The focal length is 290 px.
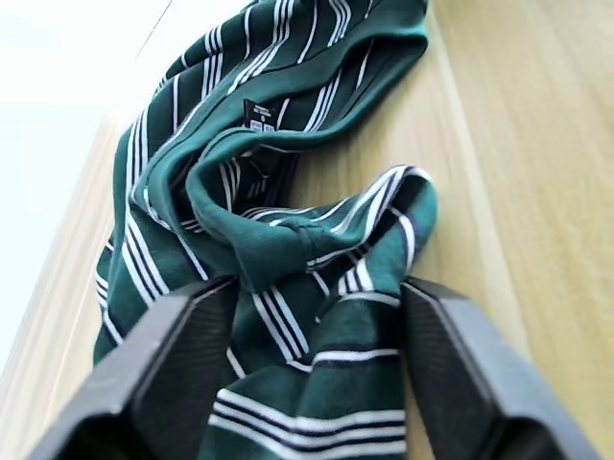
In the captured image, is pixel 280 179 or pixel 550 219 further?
pixel 280 179

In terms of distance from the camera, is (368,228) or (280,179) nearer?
(368,228)

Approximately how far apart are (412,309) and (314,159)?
0.092 metres

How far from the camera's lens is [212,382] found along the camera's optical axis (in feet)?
0.258

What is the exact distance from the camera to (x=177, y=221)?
115 millimetres

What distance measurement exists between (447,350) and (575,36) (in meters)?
0.108

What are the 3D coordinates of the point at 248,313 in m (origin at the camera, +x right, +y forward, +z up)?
(-0.022, 0.102, -0.023)

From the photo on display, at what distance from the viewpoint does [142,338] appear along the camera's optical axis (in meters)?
0.062

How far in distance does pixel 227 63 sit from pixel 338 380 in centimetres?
18.2

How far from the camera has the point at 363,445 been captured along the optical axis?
0.075 m

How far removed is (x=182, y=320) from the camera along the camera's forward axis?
0.068m

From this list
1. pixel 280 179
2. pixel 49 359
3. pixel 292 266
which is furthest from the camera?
pixel 49 359

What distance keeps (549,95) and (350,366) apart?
102 millimetres

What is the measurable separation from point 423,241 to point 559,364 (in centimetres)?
4.4

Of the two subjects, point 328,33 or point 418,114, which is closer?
point 418,114

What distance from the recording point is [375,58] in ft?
0.445

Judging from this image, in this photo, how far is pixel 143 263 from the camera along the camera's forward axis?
12.0 cm

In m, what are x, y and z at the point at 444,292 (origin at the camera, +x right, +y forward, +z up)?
(0.036, 0.078, -0.012)

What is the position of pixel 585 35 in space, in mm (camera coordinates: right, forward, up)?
(85, 87, 67)

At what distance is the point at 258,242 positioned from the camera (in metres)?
0.096

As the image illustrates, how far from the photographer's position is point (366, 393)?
7.5 cm

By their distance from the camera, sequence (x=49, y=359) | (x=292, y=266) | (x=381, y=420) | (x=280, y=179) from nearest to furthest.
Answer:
(x=381, y=420) → (x=292, y=266) → (x=280, y=179) → (x=49, y=359)

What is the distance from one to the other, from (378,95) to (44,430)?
344 mm
